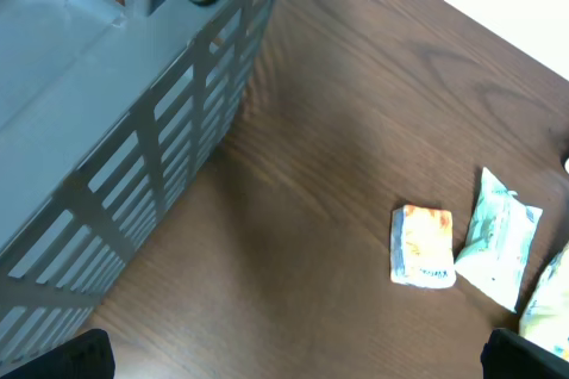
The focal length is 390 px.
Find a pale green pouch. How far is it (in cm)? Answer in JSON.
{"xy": [491, 261], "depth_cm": 36.3}
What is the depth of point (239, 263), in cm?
34.7
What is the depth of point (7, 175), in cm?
7.7
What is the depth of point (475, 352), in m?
0.373
